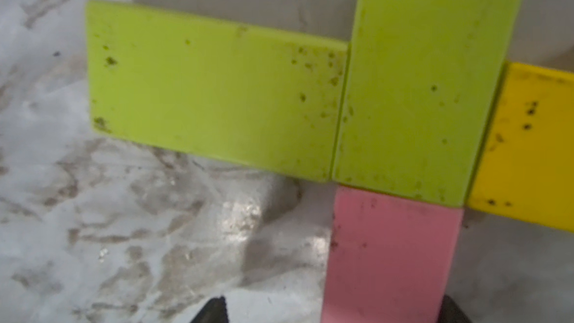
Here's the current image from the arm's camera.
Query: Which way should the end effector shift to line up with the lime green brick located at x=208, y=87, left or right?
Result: Left, I think.
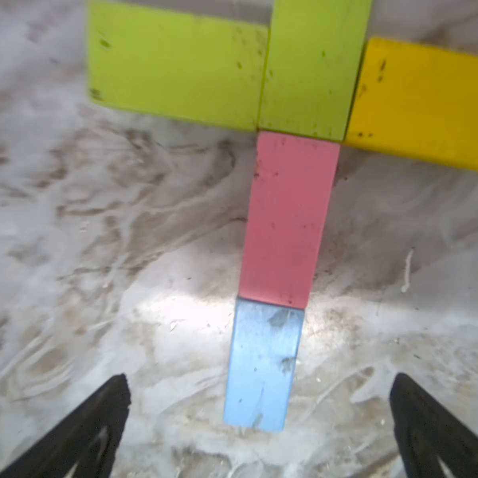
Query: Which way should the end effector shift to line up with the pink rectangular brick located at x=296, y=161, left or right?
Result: Right, I think.
